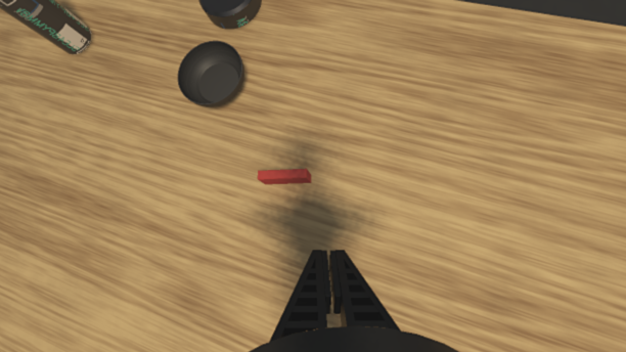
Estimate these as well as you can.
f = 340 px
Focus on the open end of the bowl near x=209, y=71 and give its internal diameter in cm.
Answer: 8.9
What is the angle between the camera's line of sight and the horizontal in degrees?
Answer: 74
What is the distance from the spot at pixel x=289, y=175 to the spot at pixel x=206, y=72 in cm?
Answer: 21.0
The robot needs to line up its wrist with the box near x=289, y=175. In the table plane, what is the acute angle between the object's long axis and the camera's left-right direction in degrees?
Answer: 0
